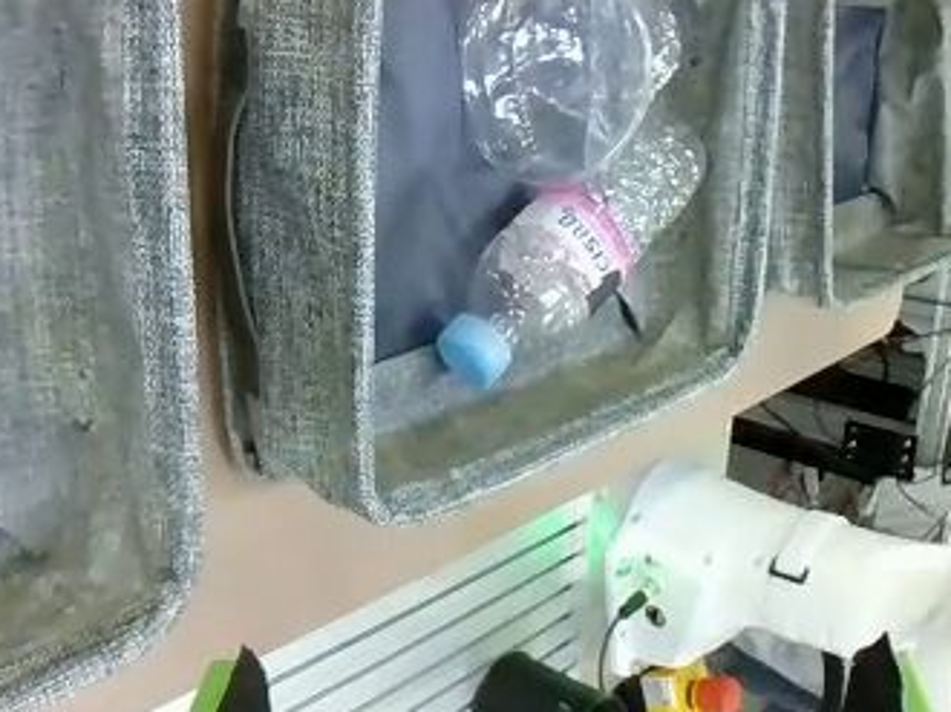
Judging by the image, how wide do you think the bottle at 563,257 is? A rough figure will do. About 0.05 metres.
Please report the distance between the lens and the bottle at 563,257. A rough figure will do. About 0.45 metres.
